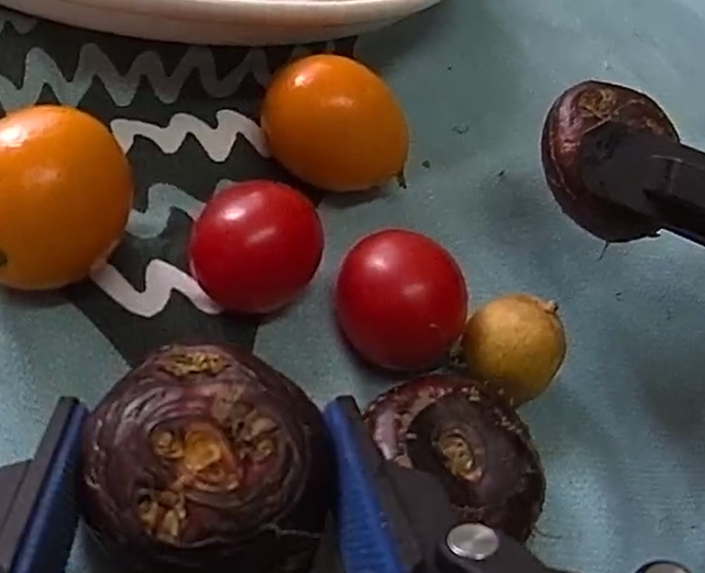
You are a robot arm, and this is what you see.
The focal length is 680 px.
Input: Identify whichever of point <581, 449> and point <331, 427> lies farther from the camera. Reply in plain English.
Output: Comparing how far point <581, 449> and point <331, 427> are from the camera, the farther is point <581, 449>.
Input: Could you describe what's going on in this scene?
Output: Several round fruits or vegetables in orange, red, tan and dark purple-brown are spread over a teal cloth with a zigzag pattern. Blue-lined gripper jaws are on either side of a dark bulb-like item in the foreground, while another black tool touches a similar item at the right. The edge of a pale dish shows at the top.
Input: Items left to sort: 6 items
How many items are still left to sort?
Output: 6 items
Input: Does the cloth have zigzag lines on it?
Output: Yes, it does.
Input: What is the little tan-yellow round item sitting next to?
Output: It sits next to a shiny red tomato-like fruit and a dark purple-brown bulb-like item.
